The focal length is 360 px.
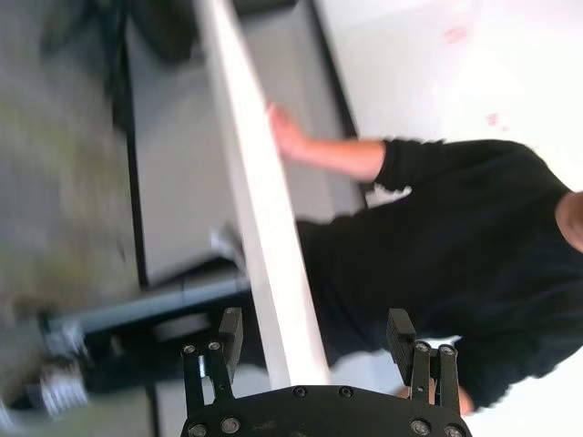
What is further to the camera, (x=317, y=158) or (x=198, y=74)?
(x=198, y=74)

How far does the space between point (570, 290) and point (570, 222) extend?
115 mm

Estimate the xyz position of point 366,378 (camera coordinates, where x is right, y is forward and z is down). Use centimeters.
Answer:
(27.1, 129.0, 56.9)

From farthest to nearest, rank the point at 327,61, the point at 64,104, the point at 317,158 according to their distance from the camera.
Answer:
the point at 327,61 → the point at 64,104 → the point at 317,158

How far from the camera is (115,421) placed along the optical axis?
3.790ft

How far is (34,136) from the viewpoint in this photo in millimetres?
1150

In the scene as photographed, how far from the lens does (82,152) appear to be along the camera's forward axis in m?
1.358

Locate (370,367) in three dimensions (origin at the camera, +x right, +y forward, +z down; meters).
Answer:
(0.284, 1.292, 0.530)

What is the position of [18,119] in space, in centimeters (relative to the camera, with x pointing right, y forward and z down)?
(-85.0, 110.8, -31.4)

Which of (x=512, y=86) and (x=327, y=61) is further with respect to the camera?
(x=327, y=61)

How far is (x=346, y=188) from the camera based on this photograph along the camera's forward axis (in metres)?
1.433

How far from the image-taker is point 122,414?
1193 mm

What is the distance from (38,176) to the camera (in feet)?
3.684

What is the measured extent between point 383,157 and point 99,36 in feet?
5.230

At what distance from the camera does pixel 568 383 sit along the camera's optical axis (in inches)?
43.76

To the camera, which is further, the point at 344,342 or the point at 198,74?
the point at 198,74

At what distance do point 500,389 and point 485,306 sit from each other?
0.139 meters

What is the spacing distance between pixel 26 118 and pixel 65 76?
1.089ft

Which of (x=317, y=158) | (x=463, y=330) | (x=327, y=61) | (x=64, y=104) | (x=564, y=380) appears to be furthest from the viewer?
(x=327, y=61)

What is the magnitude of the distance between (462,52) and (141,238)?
60.92 inches

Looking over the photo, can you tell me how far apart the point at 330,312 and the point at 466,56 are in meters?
1.218

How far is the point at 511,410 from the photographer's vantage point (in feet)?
3.706

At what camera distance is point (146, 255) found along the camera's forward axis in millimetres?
1570
